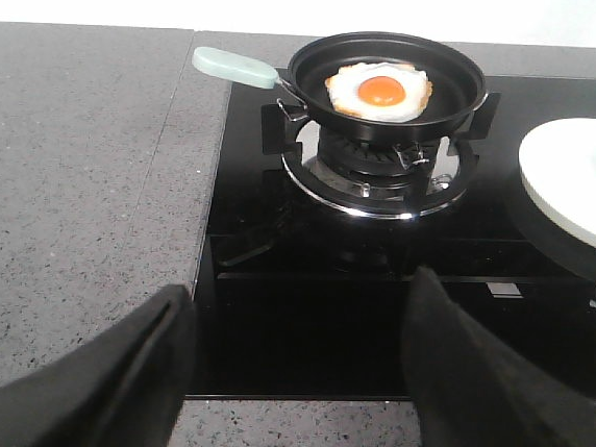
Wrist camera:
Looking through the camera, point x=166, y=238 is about 40.6 centimetres away.
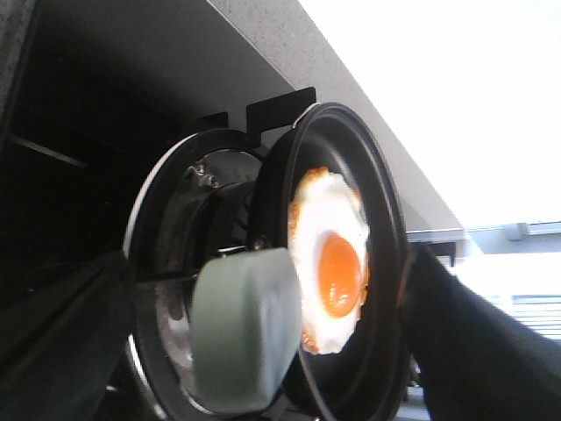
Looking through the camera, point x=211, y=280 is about 9.9 centimetres away.
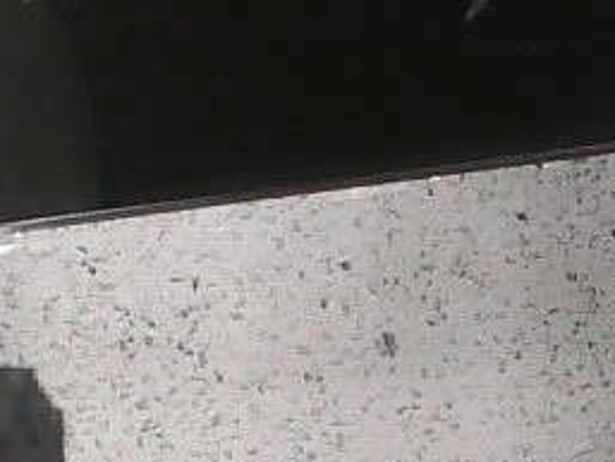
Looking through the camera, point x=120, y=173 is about 31.1 centimetres away.
